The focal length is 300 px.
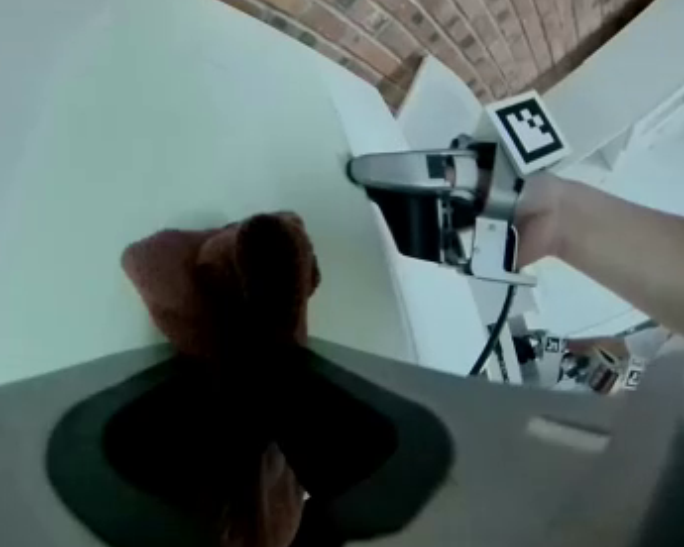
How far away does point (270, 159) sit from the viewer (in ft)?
0.624

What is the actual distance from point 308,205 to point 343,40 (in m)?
0.528

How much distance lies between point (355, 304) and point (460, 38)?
30.06 inches

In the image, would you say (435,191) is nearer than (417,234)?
Yes

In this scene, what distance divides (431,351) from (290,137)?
30.1cm

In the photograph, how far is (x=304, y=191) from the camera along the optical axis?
0.204 meters

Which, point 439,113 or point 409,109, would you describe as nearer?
point 409,109

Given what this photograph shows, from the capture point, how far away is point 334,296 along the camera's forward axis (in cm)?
18.6

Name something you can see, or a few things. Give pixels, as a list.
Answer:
- bunched brown cloth [225,278]

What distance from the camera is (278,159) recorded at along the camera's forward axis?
0.647 ft

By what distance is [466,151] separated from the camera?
24.7 centimetres

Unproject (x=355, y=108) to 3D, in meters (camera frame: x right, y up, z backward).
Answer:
(0.038, 0.288, -0.491)

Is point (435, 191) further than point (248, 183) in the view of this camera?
Yes

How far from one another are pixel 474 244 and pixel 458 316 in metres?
0.248

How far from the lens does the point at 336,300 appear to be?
7.34 inches

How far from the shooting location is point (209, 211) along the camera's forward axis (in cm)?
14.0

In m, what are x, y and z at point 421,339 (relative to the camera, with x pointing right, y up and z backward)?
(0.094, -0.079, -0.376)

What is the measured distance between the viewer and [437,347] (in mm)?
401
